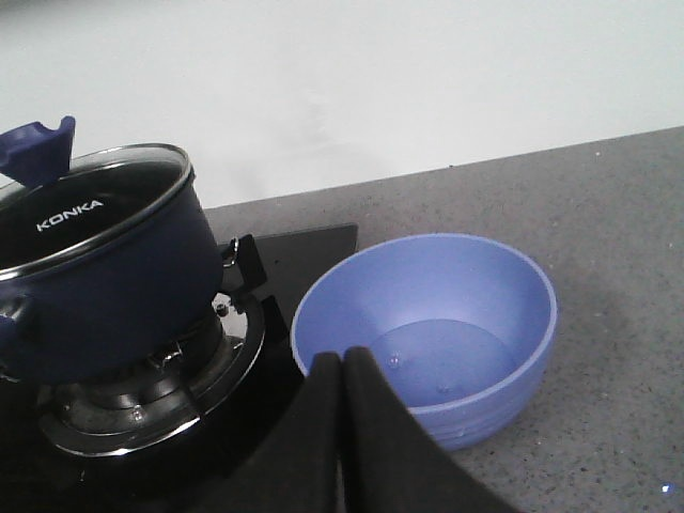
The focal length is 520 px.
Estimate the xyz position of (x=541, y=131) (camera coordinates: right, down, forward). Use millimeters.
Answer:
(211, -123, 570)

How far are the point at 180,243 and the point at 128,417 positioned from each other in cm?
13.5

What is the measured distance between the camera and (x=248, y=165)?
620mm

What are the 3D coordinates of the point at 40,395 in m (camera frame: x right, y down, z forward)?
(-0.229, 0.113, 0.395)

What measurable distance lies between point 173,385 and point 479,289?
0.729 feet

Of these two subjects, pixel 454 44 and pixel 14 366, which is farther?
pixel 454 44

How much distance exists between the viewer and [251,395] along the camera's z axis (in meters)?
0.369

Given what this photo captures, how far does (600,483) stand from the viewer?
264 mm

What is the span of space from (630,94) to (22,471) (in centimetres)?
62.6

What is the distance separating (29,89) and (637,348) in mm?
643

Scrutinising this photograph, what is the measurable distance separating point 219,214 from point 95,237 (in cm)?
35.6

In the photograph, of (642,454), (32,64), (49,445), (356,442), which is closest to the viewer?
(356,442)

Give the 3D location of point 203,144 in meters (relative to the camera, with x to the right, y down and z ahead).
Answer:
(-0.166, -0.117, 0.610)

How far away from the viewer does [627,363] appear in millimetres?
320

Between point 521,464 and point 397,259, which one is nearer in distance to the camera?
point 521,464

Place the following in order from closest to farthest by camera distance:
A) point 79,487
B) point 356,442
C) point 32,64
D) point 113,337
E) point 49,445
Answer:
1. point 356,442
2. point 113,337
3. point 79,487
4. point 49,445
5. point 32,64

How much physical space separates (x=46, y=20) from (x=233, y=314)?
0.381 metres

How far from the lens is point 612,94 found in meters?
0.544

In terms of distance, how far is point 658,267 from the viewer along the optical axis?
1.256 feet

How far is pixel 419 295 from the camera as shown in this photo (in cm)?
37.1

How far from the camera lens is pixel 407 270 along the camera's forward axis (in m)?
0.369

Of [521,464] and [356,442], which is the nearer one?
[356,442]

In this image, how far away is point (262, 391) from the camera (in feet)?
1.213
